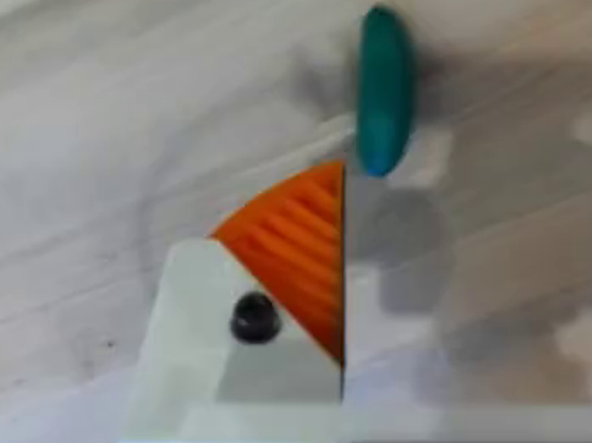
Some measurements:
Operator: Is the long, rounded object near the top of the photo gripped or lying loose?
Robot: Lying loose
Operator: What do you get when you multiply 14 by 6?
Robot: Multiplying 14 by 6 gives 84.
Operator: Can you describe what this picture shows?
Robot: A slightly blurry close-up shows an orange ridged gripper finger on a white mount with a black round fastener, near a long teal object on a pale, streaked surface.
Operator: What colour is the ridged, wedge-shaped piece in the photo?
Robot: The ridged, wedge-shaped piece is orange.
Operator: What's the minimum gripper opening that fits around the dark-green vegetable at column 385, row 88? Answer in cm.
Robot: 3.0 cm
Operator: Along the viewing direction, how far away is the dark-green vegetable at column 385, row 88? Answer in cm.
Robot: 32.0 cm
Operator: Need the dark-green vegetable at column 385, row 88's length. Answer in cm.
Robot: 8.8 cm
